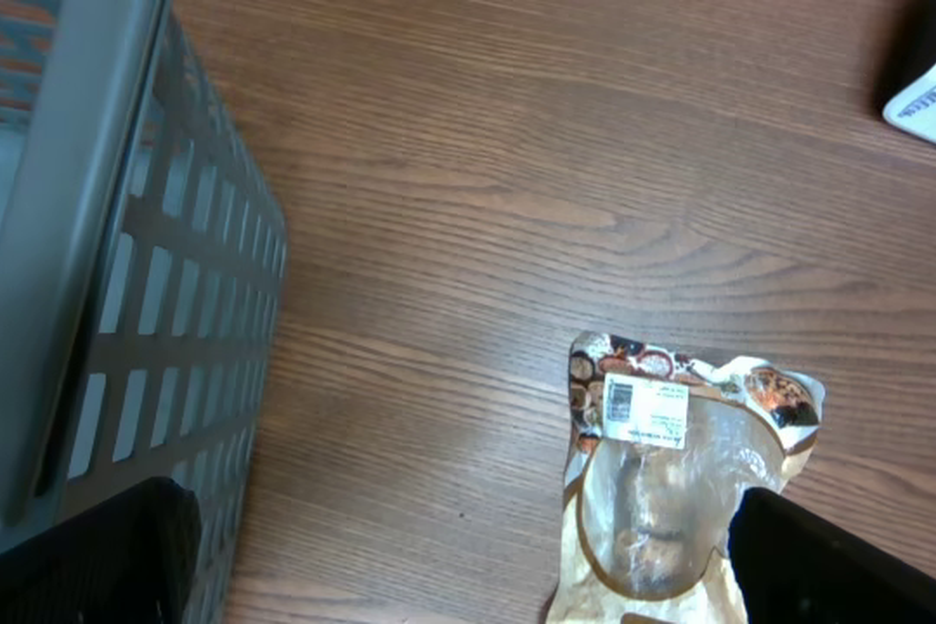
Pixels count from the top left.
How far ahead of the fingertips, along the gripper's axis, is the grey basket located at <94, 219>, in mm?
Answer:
28 millimetres
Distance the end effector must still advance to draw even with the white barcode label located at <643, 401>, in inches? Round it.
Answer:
8 inches
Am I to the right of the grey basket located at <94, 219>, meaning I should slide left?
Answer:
yes
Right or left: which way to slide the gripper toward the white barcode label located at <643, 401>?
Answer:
right
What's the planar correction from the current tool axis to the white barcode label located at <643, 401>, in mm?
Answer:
111 millimetres right and 124 millimetres down
